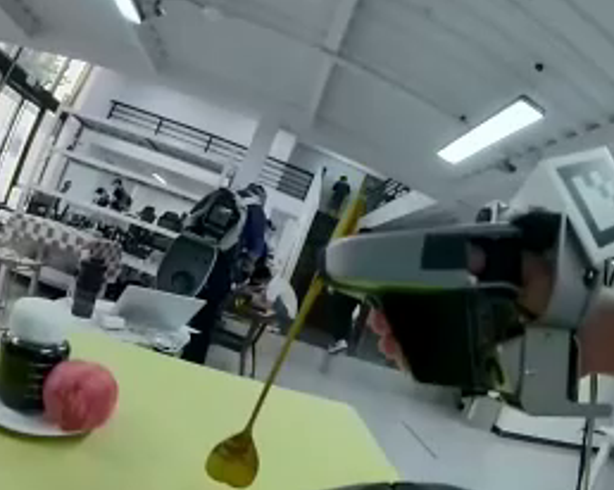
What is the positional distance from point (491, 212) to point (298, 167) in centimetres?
449.2

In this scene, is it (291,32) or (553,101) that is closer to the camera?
(553,101)

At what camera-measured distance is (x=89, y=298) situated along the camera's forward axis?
1.058 m

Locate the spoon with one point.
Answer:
[260, 396]

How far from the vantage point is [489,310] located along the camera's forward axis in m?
0.179

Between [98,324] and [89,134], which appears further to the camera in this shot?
[89,134]

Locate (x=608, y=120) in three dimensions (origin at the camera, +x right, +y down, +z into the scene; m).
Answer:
(1.932, -0.938, 1.865)

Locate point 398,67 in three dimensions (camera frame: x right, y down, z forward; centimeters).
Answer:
(61.9, -131.9, 250.9)

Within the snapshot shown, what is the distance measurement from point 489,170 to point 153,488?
3.622 metres

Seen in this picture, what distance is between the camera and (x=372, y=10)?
2.094 metres

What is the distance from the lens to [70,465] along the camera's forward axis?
0.254 m

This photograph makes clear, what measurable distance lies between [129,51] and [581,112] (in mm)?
4102

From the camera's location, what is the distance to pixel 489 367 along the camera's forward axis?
18.0cm

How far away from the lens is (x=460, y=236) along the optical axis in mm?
169

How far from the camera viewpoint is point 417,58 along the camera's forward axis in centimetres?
233.0

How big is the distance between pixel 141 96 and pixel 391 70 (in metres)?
3.230

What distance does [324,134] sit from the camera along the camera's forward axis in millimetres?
3794

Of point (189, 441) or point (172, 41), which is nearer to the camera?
point (189, 441)
